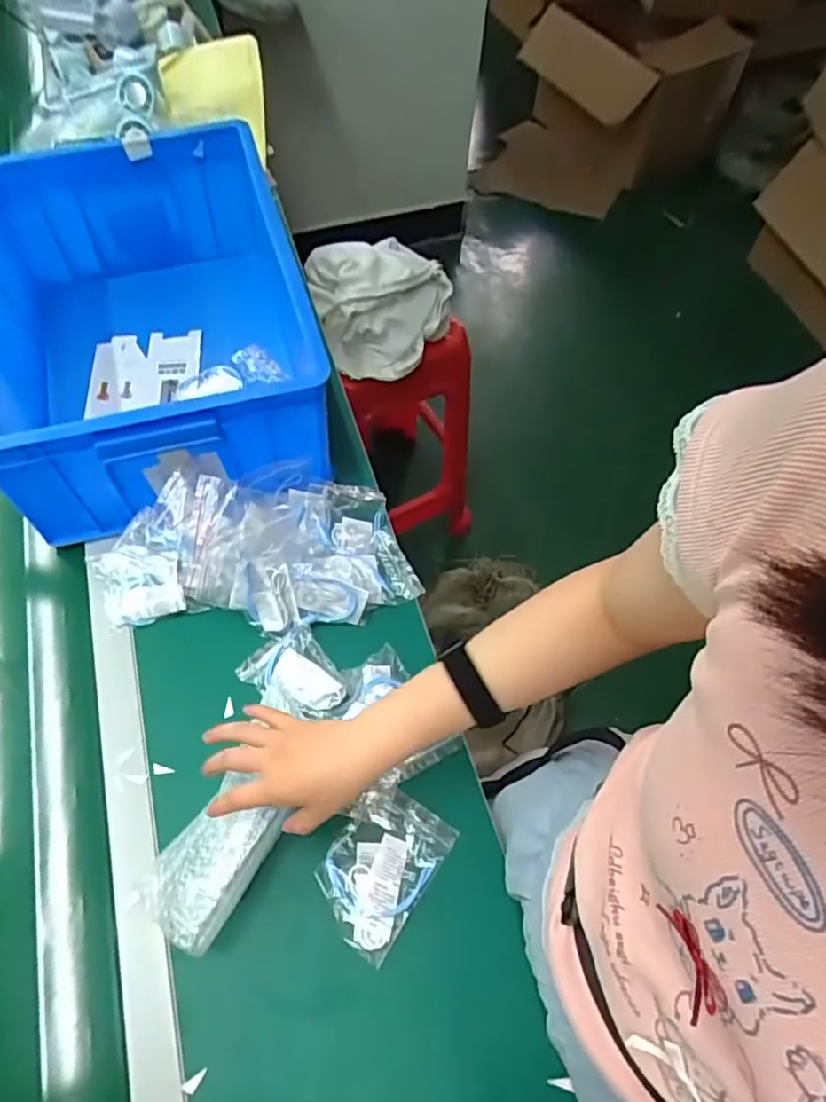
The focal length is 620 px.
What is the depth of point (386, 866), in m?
0.54
